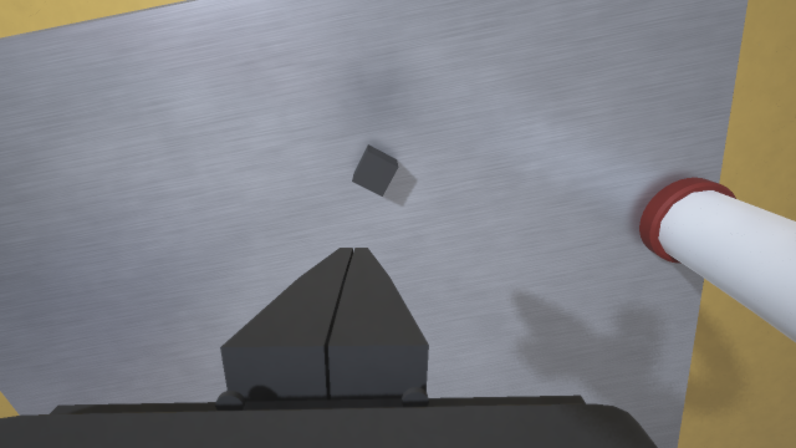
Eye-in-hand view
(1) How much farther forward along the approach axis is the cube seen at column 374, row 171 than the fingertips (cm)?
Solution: About 19.2 cm
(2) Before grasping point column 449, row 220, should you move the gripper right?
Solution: Yes
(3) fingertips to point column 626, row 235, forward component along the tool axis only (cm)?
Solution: About 22.7 cm
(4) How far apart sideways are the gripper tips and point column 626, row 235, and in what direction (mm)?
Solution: 275 mm to the right
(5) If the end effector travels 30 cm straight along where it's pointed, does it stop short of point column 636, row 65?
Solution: No
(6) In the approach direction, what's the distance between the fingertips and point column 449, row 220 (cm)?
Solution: About 22.6 cm
